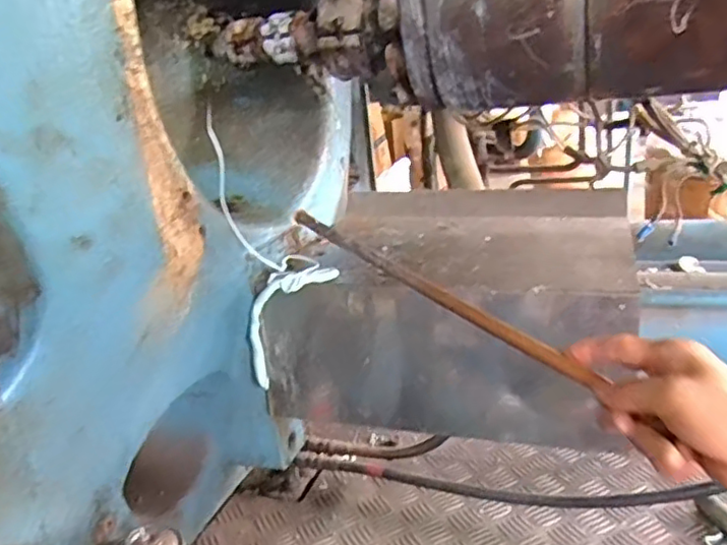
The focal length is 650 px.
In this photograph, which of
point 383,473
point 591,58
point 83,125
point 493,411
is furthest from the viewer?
point 493,411

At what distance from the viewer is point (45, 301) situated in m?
0.465

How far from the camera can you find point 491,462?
36.68 inches

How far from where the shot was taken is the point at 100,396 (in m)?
0.535

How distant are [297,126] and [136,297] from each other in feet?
1.370

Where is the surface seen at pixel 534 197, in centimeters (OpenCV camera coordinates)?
(22.5, -9.8, 85.1)

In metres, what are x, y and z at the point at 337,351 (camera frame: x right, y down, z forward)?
(-0.040, 0.119, 0.979)

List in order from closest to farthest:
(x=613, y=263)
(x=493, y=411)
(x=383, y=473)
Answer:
(x=613, y=263)
(x=383, y=473)
(x=493, y=411)

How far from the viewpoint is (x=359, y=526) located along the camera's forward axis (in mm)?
832

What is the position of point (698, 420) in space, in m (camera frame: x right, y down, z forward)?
(0.169, 0.075, 0.328)

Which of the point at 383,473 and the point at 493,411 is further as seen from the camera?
the point at 493,411

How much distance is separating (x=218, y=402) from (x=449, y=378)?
1.362 feet

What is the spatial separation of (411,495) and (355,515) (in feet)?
0.267

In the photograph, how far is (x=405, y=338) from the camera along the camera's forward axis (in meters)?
1.002

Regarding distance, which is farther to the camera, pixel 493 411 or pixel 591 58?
pixel 493 411

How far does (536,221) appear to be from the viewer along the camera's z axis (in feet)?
2.618

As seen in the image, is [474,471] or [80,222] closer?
[80,222]

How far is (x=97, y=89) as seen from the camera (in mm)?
458

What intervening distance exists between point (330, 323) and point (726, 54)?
0.629 m

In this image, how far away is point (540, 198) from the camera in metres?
0.845

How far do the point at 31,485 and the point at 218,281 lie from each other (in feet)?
0.742

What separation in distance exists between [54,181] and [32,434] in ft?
0.636

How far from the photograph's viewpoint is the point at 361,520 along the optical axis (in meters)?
0.843
